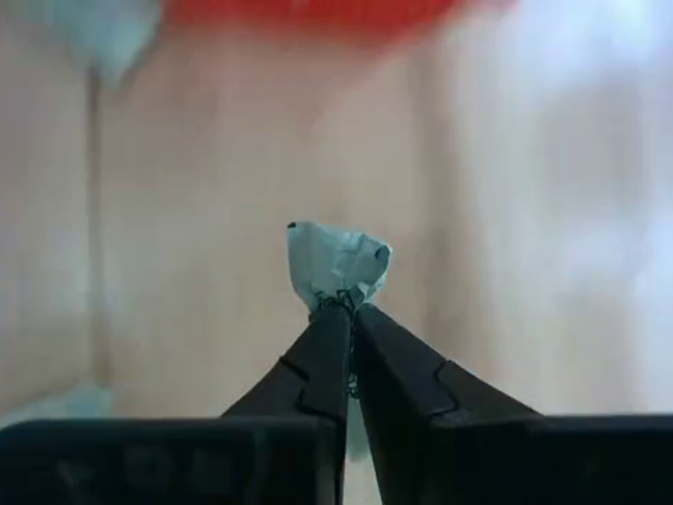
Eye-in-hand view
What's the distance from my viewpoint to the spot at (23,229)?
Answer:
0.133 metres.
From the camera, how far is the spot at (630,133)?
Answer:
0.220 metres.
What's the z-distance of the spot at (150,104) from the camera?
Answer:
0.149 metres.
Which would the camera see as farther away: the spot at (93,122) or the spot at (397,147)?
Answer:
The spot at (397,147).
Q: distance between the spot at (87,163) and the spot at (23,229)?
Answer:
0.028 metres.
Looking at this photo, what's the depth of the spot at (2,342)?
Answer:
0.129 metres.
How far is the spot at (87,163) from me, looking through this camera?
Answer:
0.141 metres.
